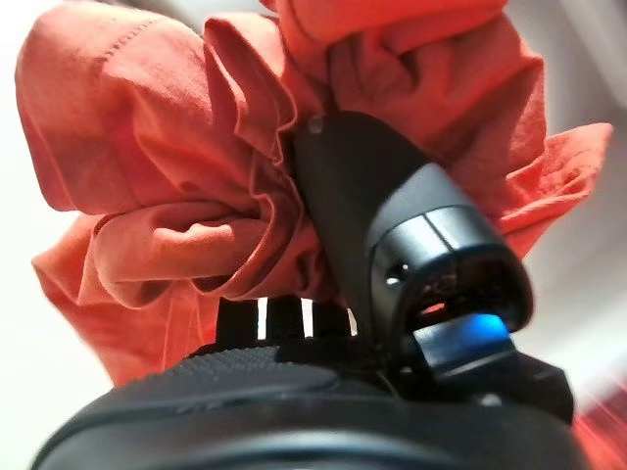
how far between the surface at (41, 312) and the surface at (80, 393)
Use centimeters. Going straight from the surface at (41, 312) to the surface at (80, 393) covers 10.4 cm.
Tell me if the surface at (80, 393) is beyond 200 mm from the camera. yes
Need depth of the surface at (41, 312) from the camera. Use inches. From the viewpoint of this photo, the surface at (41, 312) is 13.6 in away.
